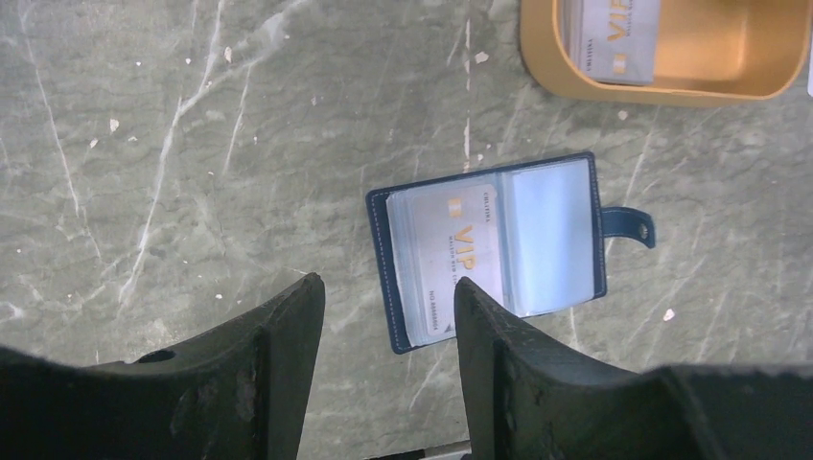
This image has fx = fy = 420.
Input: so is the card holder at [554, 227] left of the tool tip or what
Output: No.
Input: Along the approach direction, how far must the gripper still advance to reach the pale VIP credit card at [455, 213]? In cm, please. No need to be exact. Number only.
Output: 8
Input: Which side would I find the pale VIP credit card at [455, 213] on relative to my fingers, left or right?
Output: right
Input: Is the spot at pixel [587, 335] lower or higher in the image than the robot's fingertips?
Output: Lower.
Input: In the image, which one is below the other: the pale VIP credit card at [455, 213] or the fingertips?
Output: The fingertips.
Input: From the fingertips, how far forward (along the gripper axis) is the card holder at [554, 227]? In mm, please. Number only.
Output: 90
